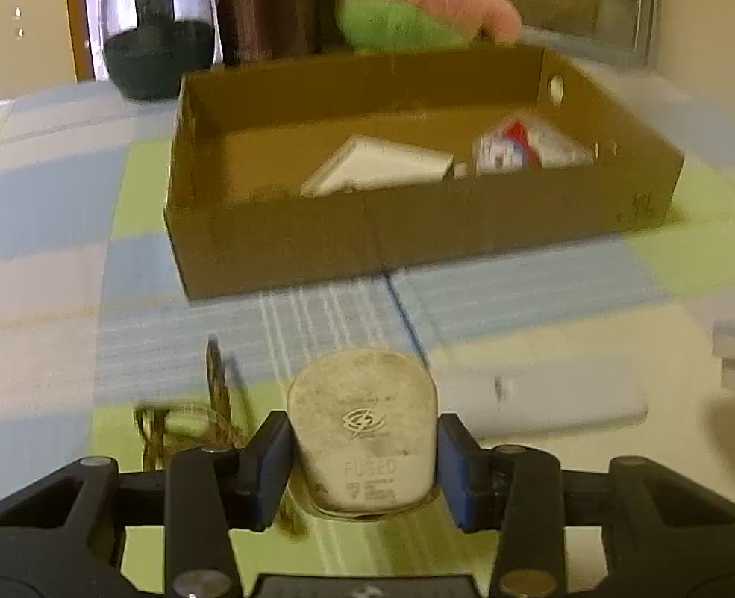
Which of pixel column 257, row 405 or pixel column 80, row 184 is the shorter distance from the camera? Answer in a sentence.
Pixel column 257, row 405 is closer.
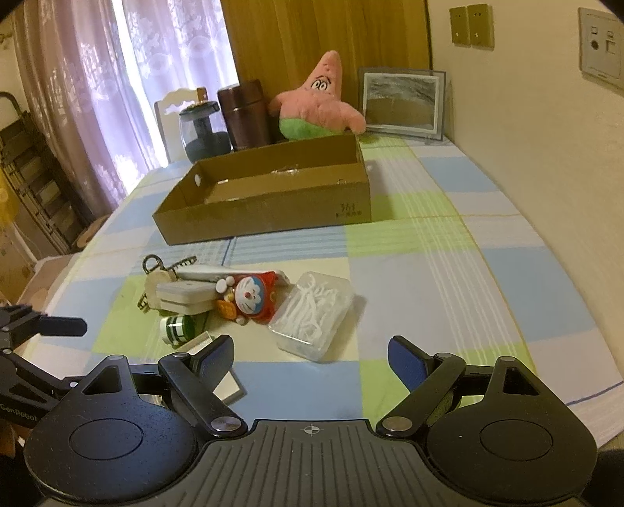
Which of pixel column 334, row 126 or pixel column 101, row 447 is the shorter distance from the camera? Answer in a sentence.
Pixel column 101, row 447 is closer.
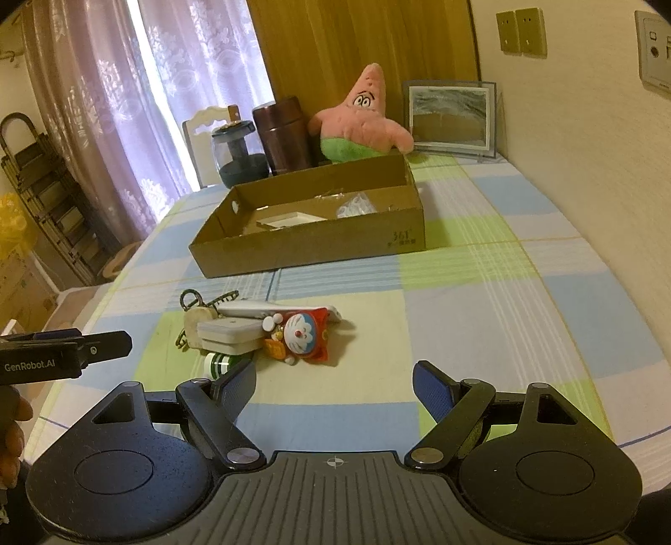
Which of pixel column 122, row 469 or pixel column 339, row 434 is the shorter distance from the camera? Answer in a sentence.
Pixel column 122, row 469 is closer.
